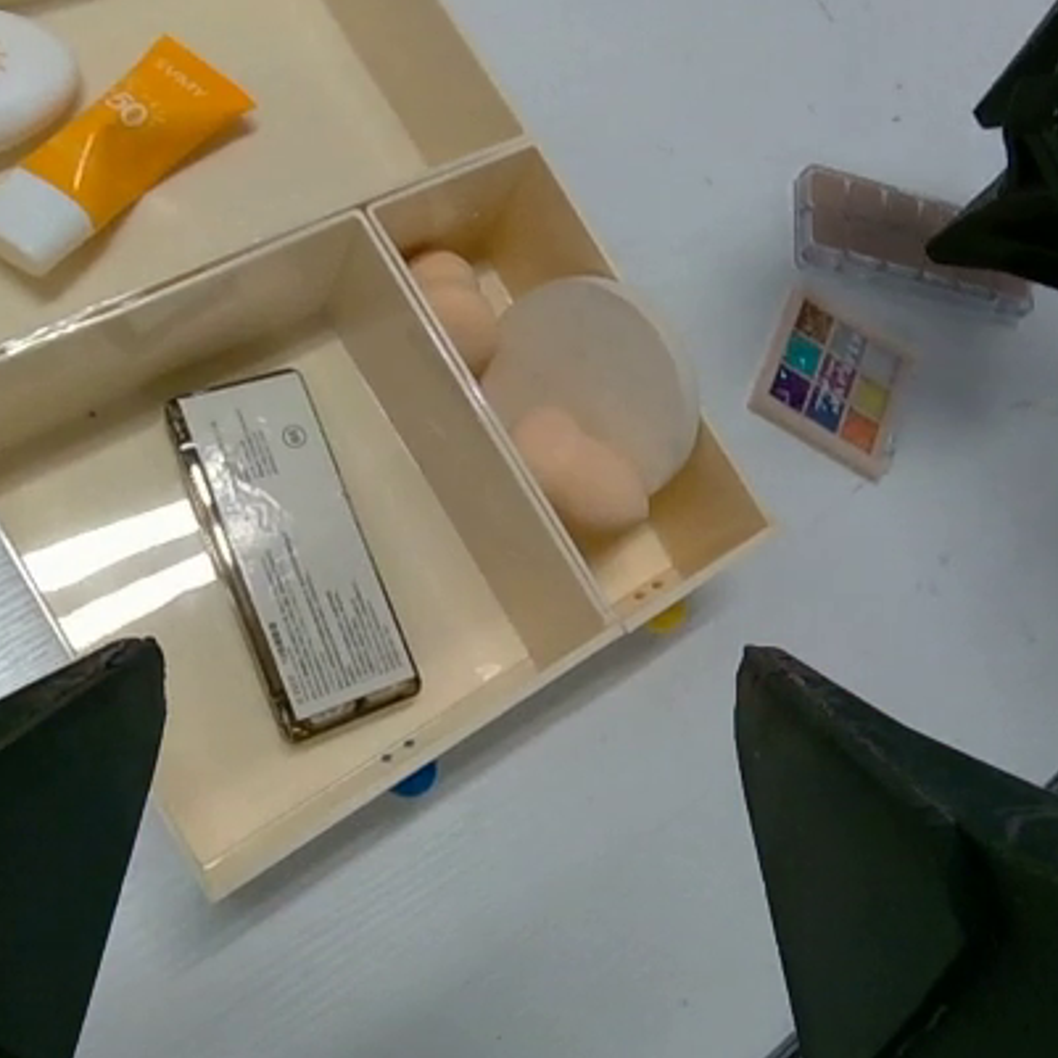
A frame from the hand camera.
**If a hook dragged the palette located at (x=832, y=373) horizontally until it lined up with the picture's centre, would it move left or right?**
left

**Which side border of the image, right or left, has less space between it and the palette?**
right

